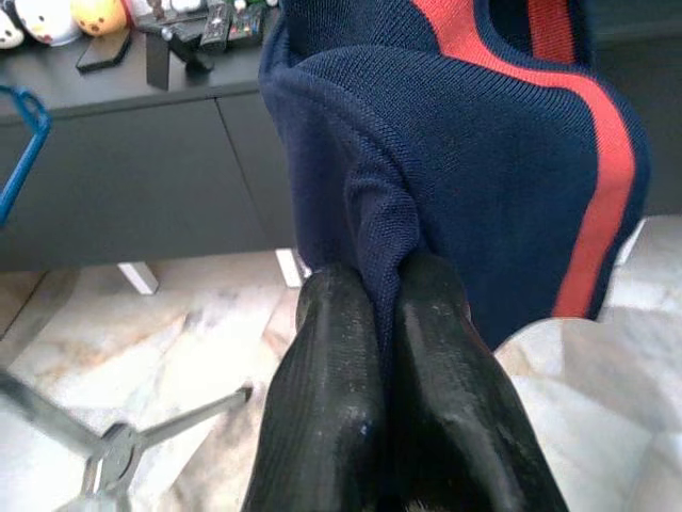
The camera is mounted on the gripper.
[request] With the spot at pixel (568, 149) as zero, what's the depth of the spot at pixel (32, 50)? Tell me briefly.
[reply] Just about 74.0 centimeters.
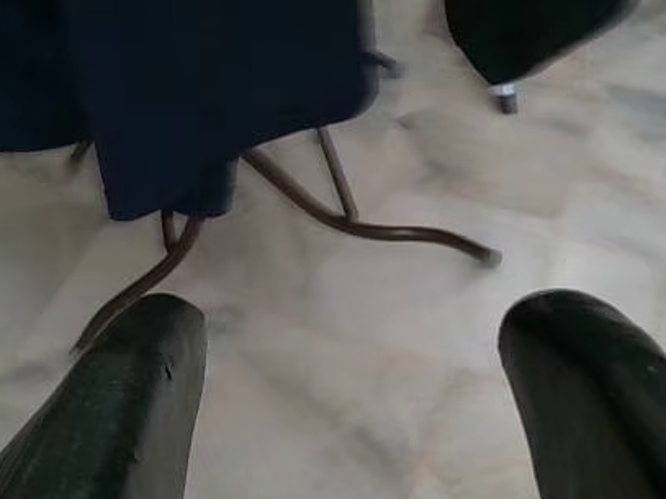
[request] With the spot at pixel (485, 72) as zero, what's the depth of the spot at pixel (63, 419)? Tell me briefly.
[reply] Just about -31.3 centimeters.
